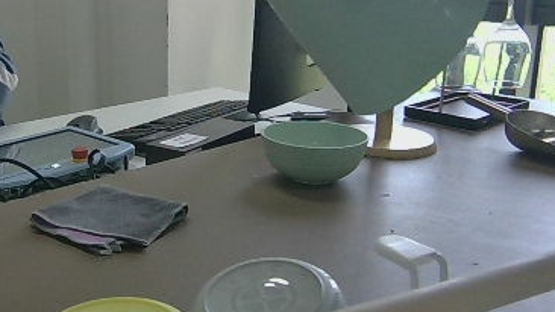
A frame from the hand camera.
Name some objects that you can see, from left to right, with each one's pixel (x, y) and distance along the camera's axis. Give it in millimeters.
gray cloth: [103, 220]; 732 mm
black keyboard: [166, 126]; 1455 mm
green bowl: [305, 152]; 834 mm
black tray: [451, 109]; 1211 mm

